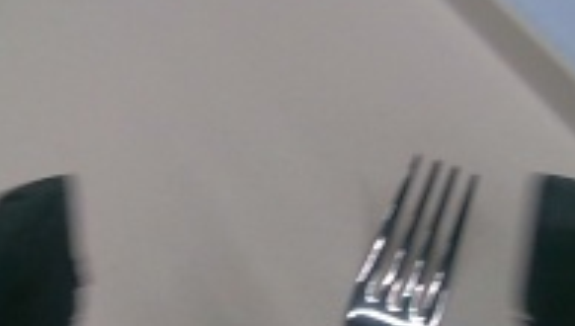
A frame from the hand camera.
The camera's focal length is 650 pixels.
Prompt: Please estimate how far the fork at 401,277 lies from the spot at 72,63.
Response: 14 centimeters

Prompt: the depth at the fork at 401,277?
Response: 19 centimeters

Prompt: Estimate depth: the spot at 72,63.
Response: 23 centimeters

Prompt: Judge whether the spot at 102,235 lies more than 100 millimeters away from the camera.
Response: yep

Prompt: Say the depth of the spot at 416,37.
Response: 24 centimeters

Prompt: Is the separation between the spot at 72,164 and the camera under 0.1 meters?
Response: nope

